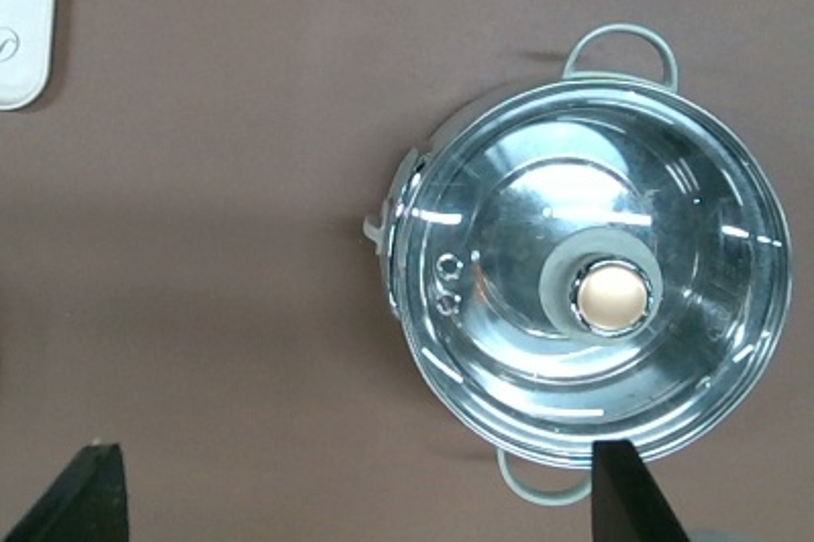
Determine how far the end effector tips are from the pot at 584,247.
29.9 cm

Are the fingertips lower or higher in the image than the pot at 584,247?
lower

